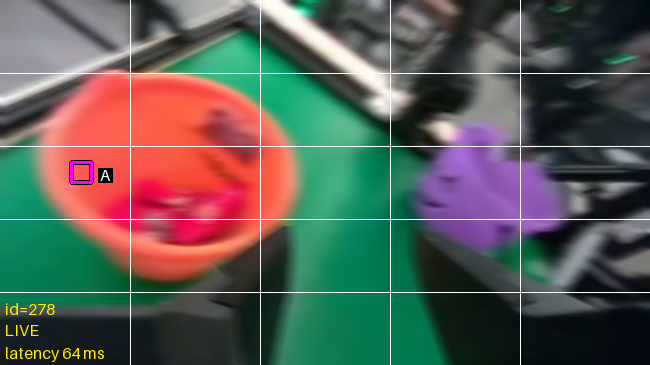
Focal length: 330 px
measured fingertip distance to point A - 0.225 m
